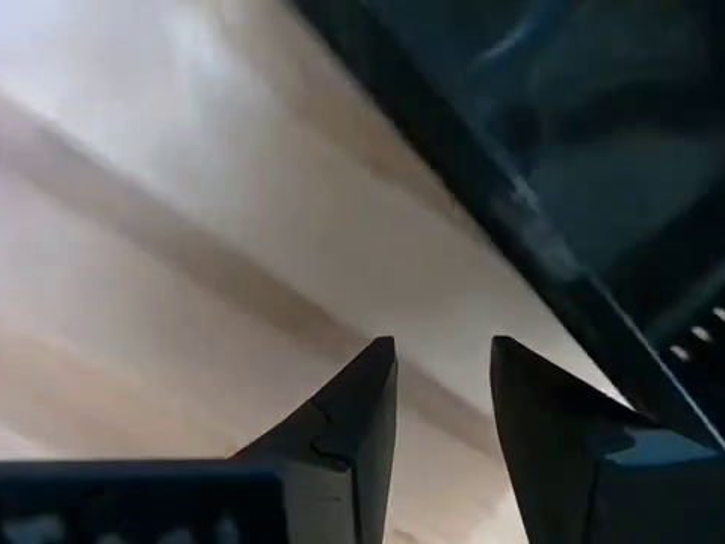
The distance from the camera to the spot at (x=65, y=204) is 4.6 inches.
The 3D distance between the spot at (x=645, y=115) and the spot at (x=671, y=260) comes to 1.7 inches.
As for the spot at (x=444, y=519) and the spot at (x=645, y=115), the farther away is the spot at (x=444, y=519).
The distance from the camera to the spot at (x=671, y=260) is 5.3 inches.
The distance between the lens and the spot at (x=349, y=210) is 4.9 inches.
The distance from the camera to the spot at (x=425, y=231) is 5.0 inches.
